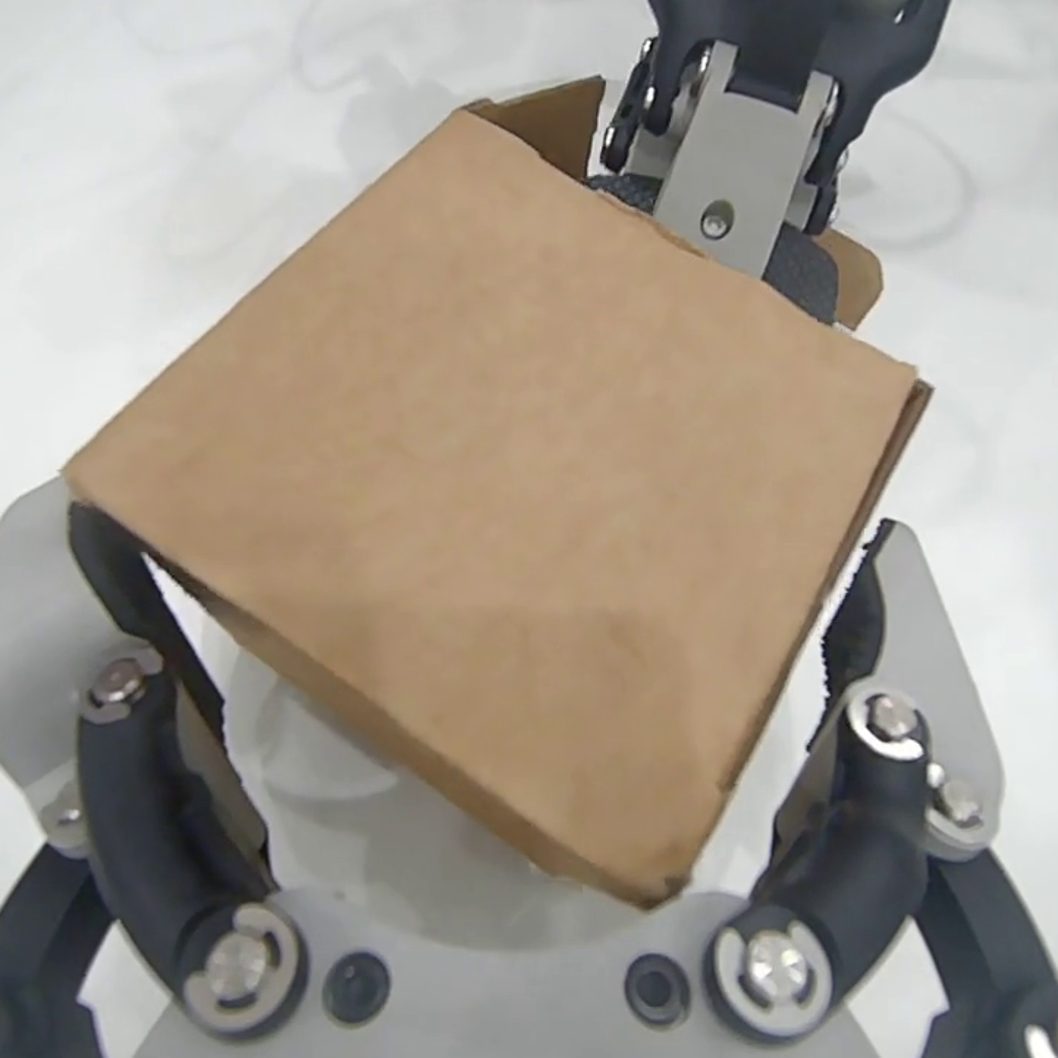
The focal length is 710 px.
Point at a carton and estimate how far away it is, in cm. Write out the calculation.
Pixel: (501, 531)
Edges: (220, 320), (793, 655)
Size in pixels = √((793 − 220)² + (655 − 320)²) = 664 px
Physical size ≈ 9.2 cm
Depth = focal length × physical size / size in pixels = 710 × 9.2 / 664 = 9.8 cm
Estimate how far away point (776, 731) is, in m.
0.15
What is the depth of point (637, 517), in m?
0.10
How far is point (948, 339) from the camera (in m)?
0.21
